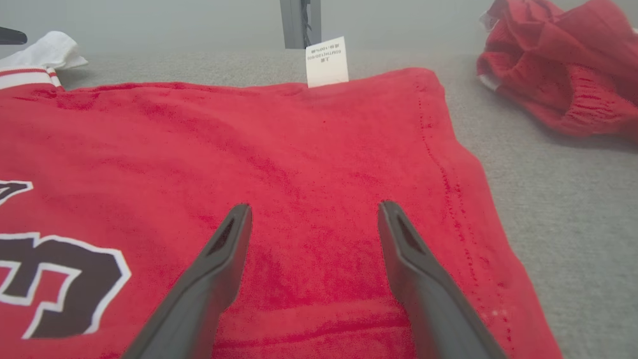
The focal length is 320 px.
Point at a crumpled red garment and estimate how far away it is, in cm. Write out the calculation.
Position in the image: (596, 69)
Edges: (591, 135), (621, 11)
Size in pixels = √((621 - 591)² + (135 - 11)²) = 128 px
Real size ≈ 5.9 cm
Distance = focal length · real size / size in pixels = 320 · 5.9 / 128 = 14.8 cm
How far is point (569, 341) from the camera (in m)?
0.096
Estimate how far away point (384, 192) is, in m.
0.138
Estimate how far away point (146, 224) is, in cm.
13.0
